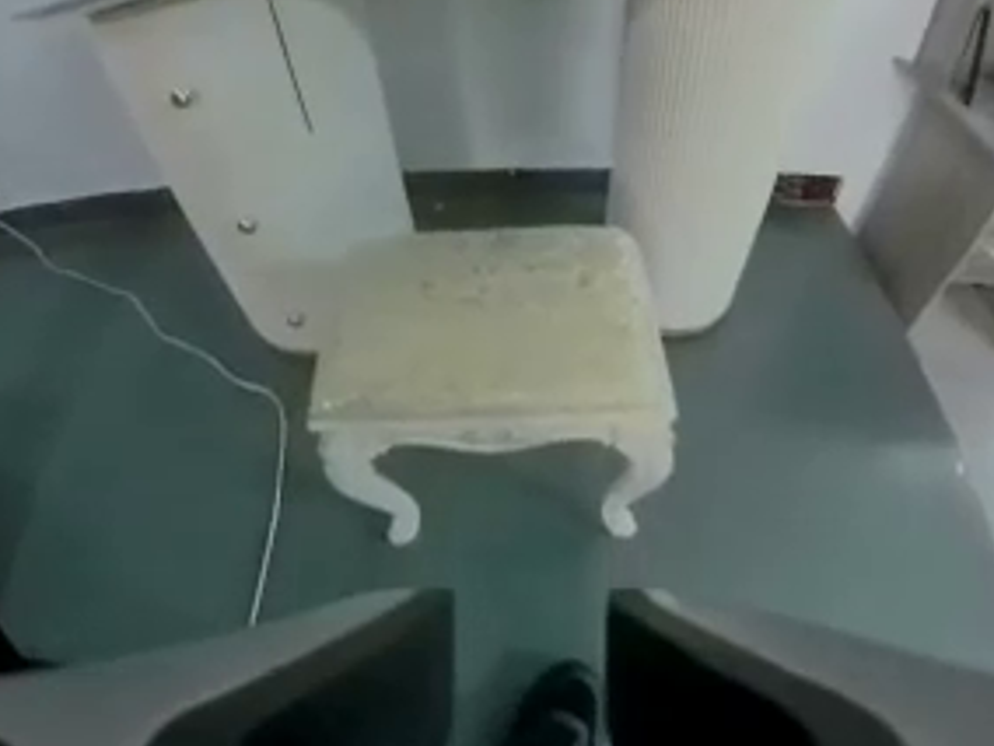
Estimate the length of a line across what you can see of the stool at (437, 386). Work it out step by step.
Actual size ≈ 35.4 cm
Edge pixels: (311, 393), (668, 376)
Size in the image = sqrt((668 - 311)^2 + (393 - 376)^2) = 357 px
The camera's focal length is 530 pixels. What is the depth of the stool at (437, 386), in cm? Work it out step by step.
Distance = focal length * actual size / size in the image = 530 * 35.4 / 357 = 52.6 cm
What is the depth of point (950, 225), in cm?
99.4
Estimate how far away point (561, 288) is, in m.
0.561
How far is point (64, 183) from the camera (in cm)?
129.1
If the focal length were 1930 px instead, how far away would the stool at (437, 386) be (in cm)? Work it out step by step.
Distance = focal length * actual size / size in the image = 1930 * 35.4 / 357 = 191.4 cm
